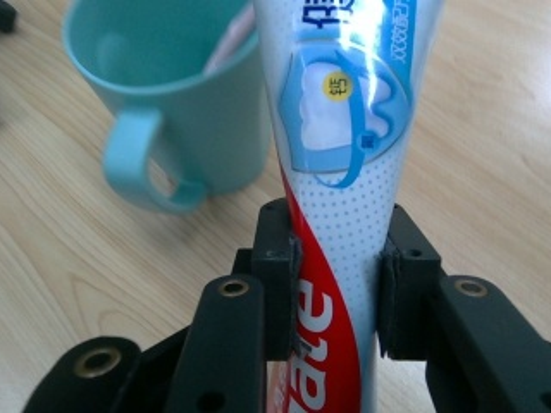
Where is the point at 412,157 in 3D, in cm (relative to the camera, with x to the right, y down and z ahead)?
(8.7, -3.1, 23.4)

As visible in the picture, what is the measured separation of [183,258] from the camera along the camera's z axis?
0.712 ft

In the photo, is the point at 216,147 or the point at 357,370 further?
the point at 216,147

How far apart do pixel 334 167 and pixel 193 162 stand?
12.8 cm

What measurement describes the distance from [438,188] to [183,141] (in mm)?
151

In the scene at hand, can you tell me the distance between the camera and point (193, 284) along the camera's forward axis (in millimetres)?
210

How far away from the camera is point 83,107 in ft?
0.893

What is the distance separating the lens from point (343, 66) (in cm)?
6.9

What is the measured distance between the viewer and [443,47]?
271 millimetres

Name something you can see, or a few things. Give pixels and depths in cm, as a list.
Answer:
- toothpaste tube [341,172]: 7.4 cm
- teal mug [181,95]: 14.0 cm

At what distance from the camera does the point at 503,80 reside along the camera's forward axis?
25.4 centimetres

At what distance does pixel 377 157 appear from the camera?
2.87 inches

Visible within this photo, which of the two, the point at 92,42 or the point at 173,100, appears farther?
the point at 92,42

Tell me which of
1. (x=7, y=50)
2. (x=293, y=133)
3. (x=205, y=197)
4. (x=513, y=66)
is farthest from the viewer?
(x=7, y=50)

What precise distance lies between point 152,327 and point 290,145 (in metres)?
0.163

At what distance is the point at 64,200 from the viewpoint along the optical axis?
0.241 metres

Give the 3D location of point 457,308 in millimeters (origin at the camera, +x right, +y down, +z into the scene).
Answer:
(31, 18, 62)

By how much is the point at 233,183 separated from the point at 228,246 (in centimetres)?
3.7
